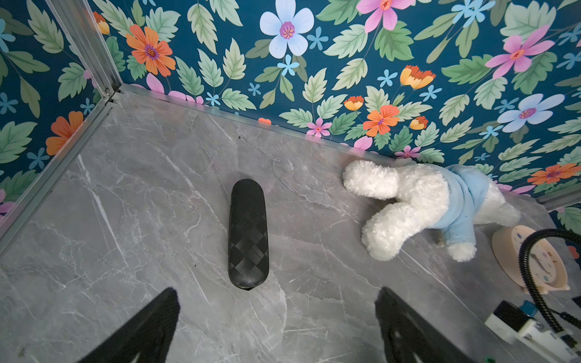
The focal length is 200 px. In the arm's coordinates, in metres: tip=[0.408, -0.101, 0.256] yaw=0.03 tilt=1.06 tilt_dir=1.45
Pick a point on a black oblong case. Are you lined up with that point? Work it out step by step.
Black oblong case: pixel (247, 233)
Where the gripper would land, going straight down: (239, 315)
Gap right in the picture ≈ -0.002 m
Gap up in the picture ≈ 0.098 m
Picture right, in the arm's axes = (cos(yaw), sin(yaw)) = (cos(0.03), sin(0.03)) = (1.000, 0.030)
Picture up, in the arm's axes = (-sin(yaw), cos(yaw)) = (-0.030, 1.000)
Move = gap right × picture right + gap up × picture up = -0.002 × (1.000, 0.030) + 0.098 × (-0.030, 1.000) = (-0.005, 0.098) m
Goal = tip + move = (0.408, -0.101) + (-0.005, 0.098) = (0.403, -0.003) m
Distance to move = √((-0.005)² + 0.098²) = 0.098 m
Lined up (within 0.02 m)? 0.098 ≥ 0.02, so no
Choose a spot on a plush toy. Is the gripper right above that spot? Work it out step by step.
Plush toy: pixel (451, 198)
Where the gripper would land, going straight down: (239, 315)
Gap right in the picture ≈ 0.339 m
Gap up in the picture ≈ 0.159 m
Picture right, in the arm's axes = (cos(yaw), sin(yaw)) = (cos(0.03), sin(0.03)) = (1.000, 0.030)
Picture up, in the arm's axes = (-sin(yaw), cos(yaw)) = (-0.030, 1.000)
Move = gap right × picture right + gap up × picture up = 0.339 × (1.000, 0.030) + 0.159 × (-0.030, 1.000) = (0.334, 0.169) m
Goal = tip + move = (0.408, -0.101) + (0.334, 0.169) = (0.742, 0.068) m
Distance to move = √(0.334² + 0.169²) = 0.374 m
Lined up (within 0.02 m)? 0.374 ≥ 0.02, so no
